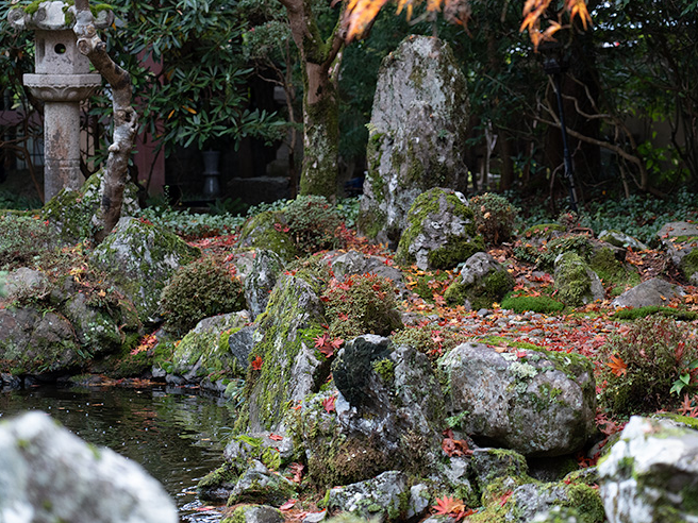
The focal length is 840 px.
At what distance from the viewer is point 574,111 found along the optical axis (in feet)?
57.7

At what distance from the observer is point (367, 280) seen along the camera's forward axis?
26.5 ft

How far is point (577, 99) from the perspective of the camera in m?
17.3

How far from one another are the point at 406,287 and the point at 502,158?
29.5ft

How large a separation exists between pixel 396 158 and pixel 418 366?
7131 millimetres

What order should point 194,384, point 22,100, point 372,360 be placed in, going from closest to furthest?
point 372,360 → point 194,384 → point 22,100

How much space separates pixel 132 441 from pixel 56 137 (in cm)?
863

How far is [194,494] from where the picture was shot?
6585mm

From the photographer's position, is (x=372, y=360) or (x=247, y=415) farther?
(x=247, y=415)

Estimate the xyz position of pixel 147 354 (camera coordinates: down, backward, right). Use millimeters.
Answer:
(1216, -11027, -2634)

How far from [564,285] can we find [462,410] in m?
4.27

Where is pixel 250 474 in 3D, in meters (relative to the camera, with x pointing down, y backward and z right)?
(1.59, -6.27, -0.73)

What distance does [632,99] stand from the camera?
2039 cm

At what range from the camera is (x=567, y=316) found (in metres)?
9.42

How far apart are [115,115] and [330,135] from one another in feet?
12.7

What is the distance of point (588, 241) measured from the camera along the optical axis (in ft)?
36.4

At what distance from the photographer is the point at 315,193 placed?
15.2 metres

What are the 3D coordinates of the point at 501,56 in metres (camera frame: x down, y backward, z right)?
(-4.25, -17.48, 3.17)

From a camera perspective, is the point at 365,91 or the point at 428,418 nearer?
the point at 428,418

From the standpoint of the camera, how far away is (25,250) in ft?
39.5

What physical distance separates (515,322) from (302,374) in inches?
116

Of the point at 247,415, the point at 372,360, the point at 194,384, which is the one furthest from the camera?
the point at 194,384

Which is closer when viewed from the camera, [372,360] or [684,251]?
[372,360]
